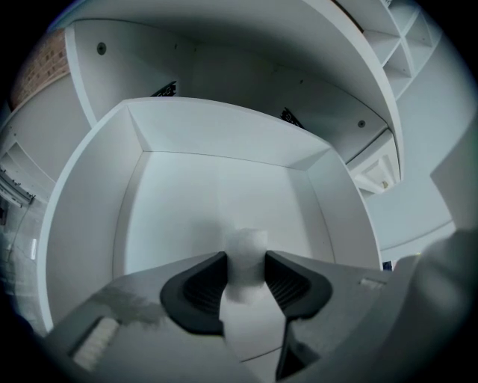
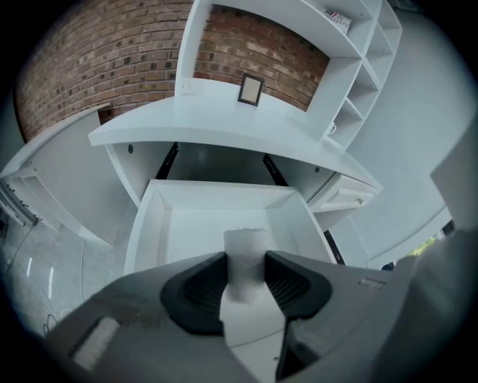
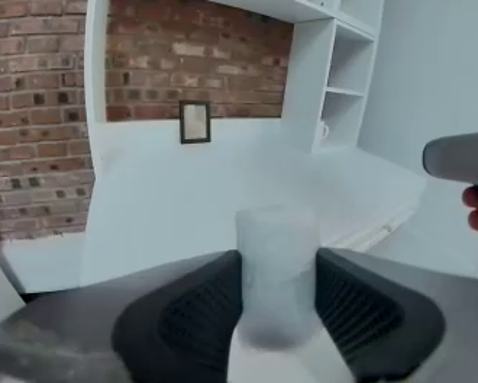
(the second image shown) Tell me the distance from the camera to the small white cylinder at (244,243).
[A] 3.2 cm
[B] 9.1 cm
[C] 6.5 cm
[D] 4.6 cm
[B]
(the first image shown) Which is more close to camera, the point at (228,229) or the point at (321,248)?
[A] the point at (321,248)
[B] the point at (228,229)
[B]
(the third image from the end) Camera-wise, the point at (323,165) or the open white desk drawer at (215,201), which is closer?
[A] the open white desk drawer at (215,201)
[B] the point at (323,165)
[A]
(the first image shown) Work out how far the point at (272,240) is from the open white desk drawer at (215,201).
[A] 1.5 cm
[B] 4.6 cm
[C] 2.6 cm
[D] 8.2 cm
[D]
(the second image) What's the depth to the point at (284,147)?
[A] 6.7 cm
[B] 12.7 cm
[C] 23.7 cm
[B]
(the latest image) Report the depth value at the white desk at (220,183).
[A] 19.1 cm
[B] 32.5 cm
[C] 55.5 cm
[C]
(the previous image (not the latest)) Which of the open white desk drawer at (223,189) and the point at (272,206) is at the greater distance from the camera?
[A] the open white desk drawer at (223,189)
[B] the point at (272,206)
[B]
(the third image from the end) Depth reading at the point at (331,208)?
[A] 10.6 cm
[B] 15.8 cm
[B]
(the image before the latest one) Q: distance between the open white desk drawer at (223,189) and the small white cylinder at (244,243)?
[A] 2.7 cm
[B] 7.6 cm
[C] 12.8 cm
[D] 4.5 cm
[C]
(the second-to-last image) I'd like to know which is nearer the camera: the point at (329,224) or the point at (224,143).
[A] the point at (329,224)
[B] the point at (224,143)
[B]
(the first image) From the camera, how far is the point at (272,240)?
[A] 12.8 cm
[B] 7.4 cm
[A]
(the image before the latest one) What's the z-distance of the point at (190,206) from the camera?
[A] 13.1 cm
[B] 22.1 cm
[B]
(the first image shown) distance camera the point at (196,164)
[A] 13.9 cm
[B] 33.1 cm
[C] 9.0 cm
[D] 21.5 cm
[A]
